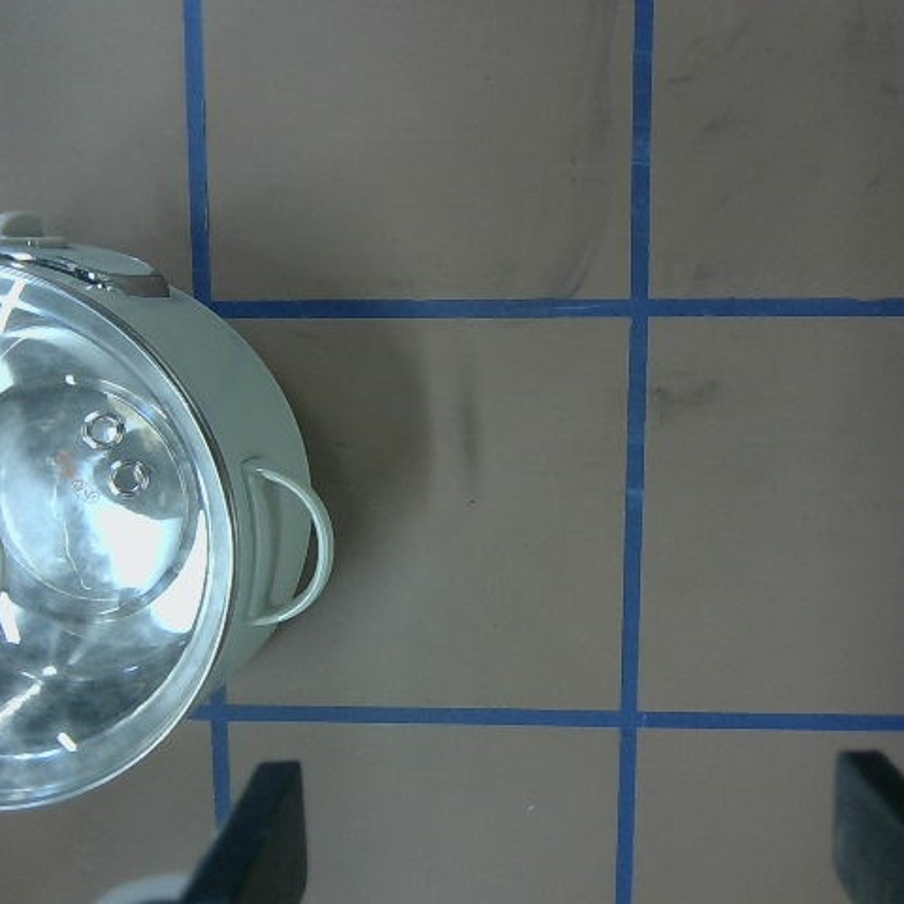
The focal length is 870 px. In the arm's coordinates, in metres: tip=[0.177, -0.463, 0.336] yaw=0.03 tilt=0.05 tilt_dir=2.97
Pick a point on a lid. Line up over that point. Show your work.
Lid: at (64, 550)
Spot straight below the gripper: (551, 505)
Error right in the image ~ -0.250 m
Error up in the image ~ -0.011 m
Image right, in the arm's axes = (cos(yaw), sin(yaw)) = (cos(0.03), sin(0.03)) = (1.000, 0.030)
Image up, in the arm's axes = (-sin(yaw), cos(yaw)) = (-0.030, 1.000)
Move = error right * image right + error up * image up = -0.250 * (1.000, 0.030) + (-0.011) * (-0.030, 1.000) = (-0.250, -0.018) m
Goal = tip + move = (0.177, -0.463) + (-0.250, -0.018) = (-0.073, -0.481) m
Length of the move = sqrt((-0.250)**2 + (-0.018)**2) = 0.251 m
Lined up already (within 0.02 m)? 0.251 >= 0.02, so no
